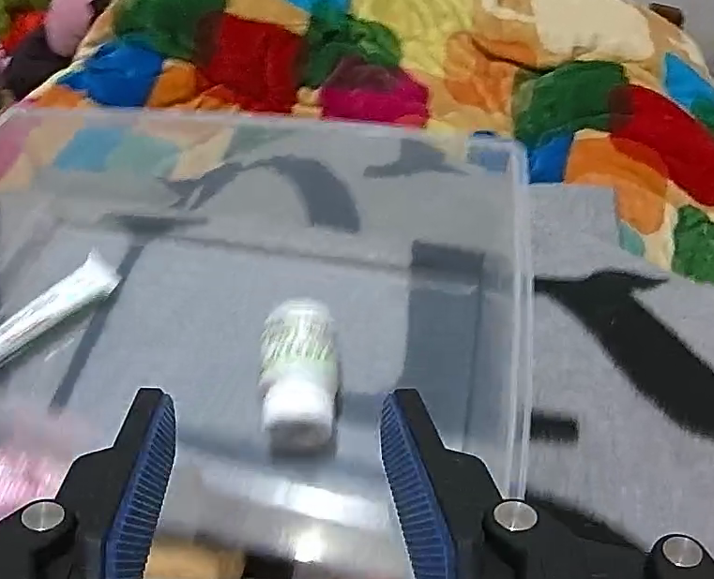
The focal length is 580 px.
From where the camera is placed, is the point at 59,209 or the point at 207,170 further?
the point at 59,209

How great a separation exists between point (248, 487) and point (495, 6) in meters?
0.746

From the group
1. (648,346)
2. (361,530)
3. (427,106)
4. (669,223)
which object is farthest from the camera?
(427,106)

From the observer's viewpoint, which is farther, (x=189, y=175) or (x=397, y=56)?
(x=397, y=56)

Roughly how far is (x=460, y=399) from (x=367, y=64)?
574mm

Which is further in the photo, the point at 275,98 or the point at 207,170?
the point at 275,98

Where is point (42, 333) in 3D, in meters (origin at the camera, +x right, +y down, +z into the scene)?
(-0.148, 0.022, 0.247)

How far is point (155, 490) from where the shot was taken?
0.092 meters

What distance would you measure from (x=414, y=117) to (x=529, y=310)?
0.527m

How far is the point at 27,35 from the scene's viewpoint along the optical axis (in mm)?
900

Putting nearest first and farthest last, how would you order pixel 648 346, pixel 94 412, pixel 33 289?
1. pixel 94 412
2. pixel 648 346
3. pixel 33 289

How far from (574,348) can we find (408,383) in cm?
7.8

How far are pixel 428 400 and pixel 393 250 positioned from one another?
0.083m

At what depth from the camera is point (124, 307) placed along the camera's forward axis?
0.853ft

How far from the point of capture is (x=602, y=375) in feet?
0.772

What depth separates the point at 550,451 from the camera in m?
0.212

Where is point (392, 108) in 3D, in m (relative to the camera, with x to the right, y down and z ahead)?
(0.046, -0.214, 0.665)

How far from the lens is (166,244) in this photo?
0.288m

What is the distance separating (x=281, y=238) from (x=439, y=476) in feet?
0.685

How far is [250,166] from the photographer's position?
254 millimetres

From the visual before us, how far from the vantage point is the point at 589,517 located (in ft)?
0.630

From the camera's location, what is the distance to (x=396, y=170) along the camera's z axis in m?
0.242

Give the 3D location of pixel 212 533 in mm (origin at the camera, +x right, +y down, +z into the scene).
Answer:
(-46, 82, 176)
